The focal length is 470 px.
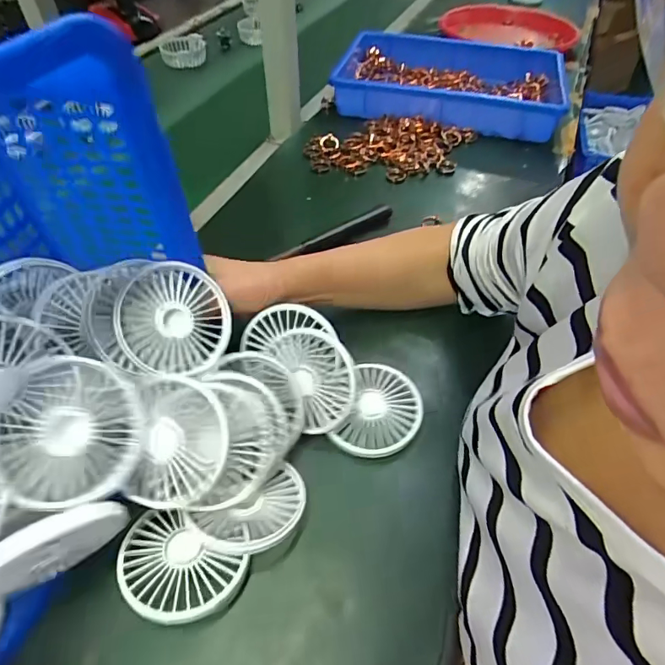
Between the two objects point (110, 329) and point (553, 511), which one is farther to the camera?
point (110, 329)

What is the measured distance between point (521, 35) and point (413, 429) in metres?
1.210

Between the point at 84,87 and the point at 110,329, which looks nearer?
the point at 84,87

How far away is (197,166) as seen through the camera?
1.050m

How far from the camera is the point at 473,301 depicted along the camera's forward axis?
0.458 metres

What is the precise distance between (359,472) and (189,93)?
3.033 ft

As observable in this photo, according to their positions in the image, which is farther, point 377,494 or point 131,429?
point 377,494

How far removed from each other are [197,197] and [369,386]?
0.861m

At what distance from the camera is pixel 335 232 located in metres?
0.571

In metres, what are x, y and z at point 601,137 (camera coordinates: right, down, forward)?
(0.837, -0.605, 1.472)

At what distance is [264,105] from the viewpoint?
3.260 feet

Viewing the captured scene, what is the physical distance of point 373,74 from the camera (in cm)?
92.4

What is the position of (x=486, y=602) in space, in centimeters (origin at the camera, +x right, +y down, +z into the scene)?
(9.0, 15.8, 27.7)

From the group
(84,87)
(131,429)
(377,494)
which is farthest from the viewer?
(377,494)

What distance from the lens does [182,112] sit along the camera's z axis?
1045 mm

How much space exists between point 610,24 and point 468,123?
2.024 metres

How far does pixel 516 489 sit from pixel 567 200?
185mm

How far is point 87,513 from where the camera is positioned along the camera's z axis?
277 millimetres

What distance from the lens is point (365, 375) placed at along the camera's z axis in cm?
43.4

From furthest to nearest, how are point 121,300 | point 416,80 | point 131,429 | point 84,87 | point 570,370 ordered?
point 416,80
point 121,300
point 131,429
point 84,87
point 570,370

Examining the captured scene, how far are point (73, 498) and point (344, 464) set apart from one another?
7.96 inches

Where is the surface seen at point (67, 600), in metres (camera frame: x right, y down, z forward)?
(-0.182, 0.185, 0.326)

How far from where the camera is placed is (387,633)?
330 millimetres
